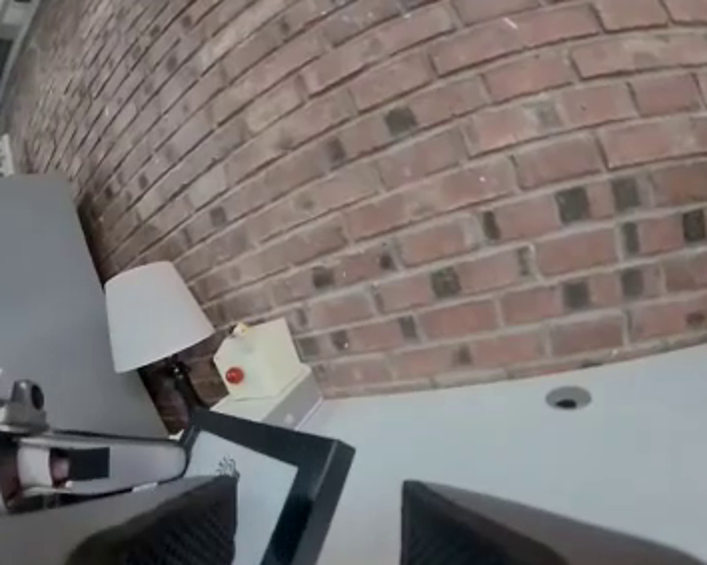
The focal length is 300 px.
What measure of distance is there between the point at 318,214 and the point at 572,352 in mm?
436

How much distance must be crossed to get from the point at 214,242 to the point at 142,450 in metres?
0.488

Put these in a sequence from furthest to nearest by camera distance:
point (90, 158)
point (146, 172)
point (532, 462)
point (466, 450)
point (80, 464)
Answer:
1. point (90, 158)
2. point (146, 172)
3. point (466, 450)
4. point (532, 462)
5. point (80, 464)

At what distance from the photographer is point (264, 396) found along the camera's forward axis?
45.8 centimetres

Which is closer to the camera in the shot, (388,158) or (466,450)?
(466,450)

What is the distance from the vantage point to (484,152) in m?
0.385

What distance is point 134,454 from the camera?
0.435 ft

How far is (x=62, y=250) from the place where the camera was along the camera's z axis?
56.6cm

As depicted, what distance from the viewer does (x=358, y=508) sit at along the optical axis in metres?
0.266

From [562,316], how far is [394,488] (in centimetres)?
32.4

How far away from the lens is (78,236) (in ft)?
2.014

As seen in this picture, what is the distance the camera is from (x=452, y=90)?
0.379 m

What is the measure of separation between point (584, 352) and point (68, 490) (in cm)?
57.1

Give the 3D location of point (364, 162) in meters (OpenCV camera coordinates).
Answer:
(0.018, -0.176, 0.441)

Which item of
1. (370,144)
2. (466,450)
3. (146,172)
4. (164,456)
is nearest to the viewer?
(164,456)

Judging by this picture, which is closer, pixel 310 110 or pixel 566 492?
pixel 566 492

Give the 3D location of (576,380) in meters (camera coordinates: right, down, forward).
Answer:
(0.317, 0.125, 0.365)

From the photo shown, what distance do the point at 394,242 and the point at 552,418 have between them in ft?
1.035

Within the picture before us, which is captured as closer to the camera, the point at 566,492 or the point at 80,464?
the point at 80,464

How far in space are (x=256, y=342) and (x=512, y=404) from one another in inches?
15.86

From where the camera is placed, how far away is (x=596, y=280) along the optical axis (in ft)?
1.193

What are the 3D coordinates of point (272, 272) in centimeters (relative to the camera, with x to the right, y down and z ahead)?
(-14.5, -2.0, 53.5)

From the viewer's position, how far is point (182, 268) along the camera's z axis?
0.612 meters
